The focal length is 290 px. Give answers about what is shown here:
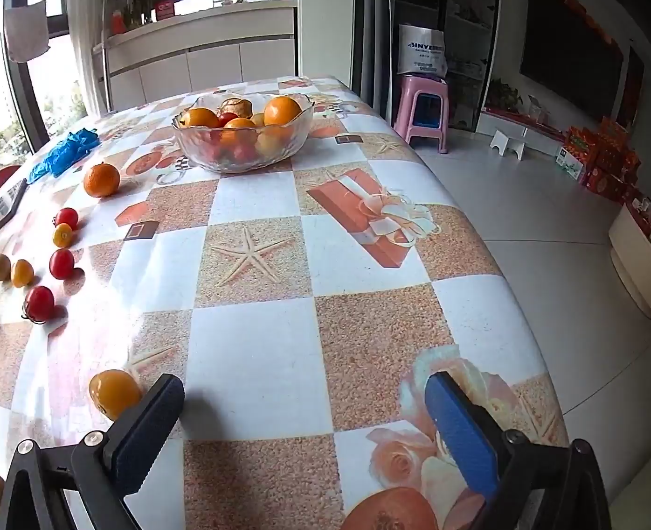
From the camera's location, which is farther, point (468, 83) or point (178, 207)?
point (468, 83)

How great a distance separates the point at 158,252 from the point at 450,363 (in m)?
0.177

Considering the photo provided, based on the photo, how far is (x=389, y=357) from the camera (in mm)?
120

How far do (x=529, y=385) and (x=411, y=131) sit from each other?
1678 mm

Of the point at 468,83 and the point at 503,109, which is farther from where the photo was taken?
the point at 503,109

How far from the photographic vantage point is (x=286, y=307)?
0.453 feet

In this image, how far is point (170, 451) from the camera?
85mm

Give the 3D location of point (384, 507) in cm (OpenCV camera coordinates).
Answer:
(2.4, 8.8, 7.6)

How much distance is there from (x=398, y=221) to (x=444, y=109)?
5.523ft

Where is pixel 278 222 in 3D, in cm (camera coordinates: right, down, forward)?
(-3.0, -2.7, 18.2)

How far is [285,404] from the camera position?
0.346 feet

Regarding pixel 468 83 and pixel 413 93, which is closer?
pixel 413 93

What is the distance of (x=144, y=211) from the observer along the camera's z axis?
191mm

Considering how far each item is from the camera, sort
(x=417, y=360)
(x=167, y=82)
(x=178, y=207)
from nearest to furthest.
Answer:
(x=417, y=360) < (x=178, y=207) < (x=167, y=82)

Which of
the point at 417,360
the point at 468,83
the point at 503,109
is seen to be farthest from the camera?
the point at 503,109

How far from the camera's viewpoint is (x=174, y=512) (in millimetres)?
67

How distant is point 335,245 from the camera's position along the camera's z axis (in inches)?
6.59

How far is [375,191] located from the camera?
0.205 m

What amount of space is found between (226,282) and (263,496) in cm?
10.7

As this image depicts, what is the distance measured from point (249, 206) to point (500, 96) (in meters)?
2.562

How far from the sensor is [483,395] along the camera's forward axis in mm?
104

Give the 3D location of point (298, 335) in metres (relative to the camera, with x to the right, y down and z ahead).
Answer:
(-0.012, 0.032, 0.128)

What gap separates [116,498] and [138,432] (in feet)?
0.100
